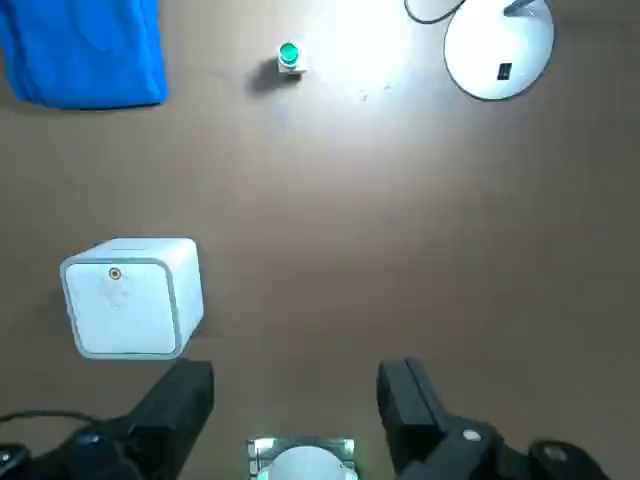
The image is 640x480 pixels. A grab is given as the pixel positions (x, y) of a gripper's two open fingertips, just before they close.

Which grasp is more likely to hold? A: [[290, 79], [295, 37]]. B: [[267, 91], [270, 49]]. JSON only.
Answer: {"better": "A", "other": "slips"}

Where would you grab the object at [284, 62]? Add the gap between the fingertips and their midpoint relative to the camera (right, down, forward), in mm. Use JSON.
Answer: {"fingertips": [[292, 37], [292, 78]], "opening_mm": 47, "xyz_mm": [-38, -232, 481]}

